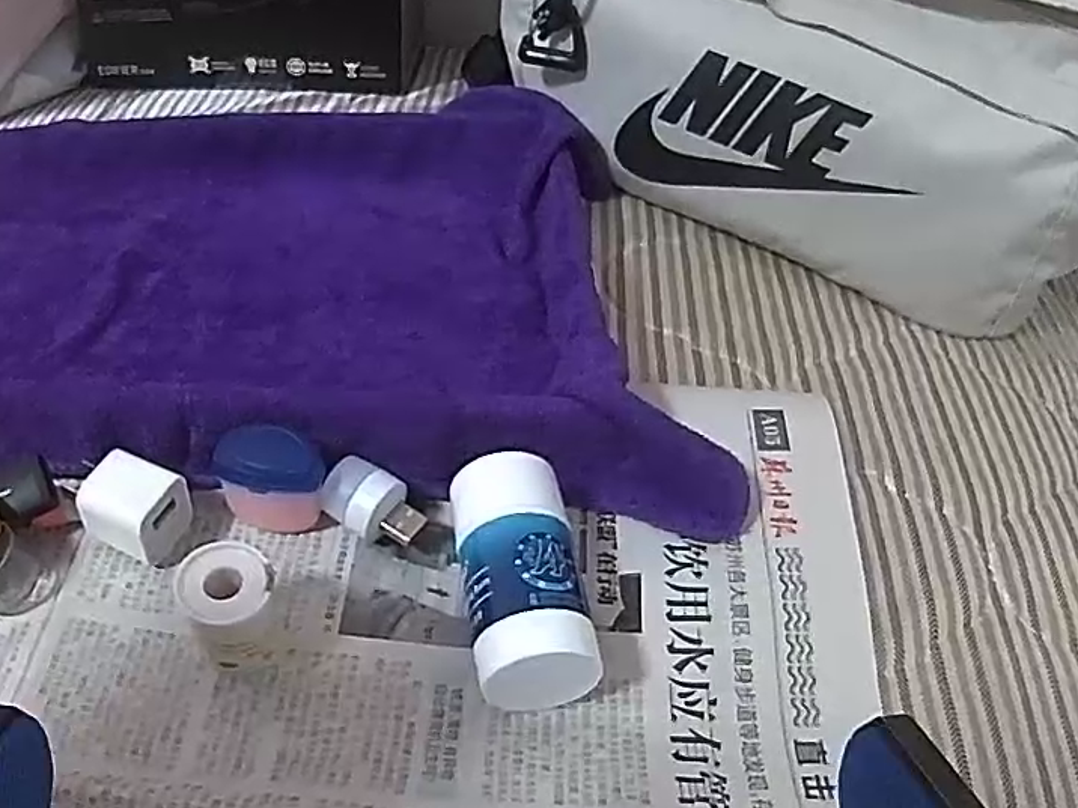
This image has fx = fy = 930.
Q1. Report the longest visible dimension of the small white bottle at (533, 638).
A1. 8.0 cm

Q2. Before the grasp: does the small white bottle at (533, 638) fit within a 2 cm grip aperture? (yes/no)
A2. no

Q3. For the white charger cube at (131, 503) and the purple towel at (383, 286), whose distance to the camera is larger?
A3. the purple towel

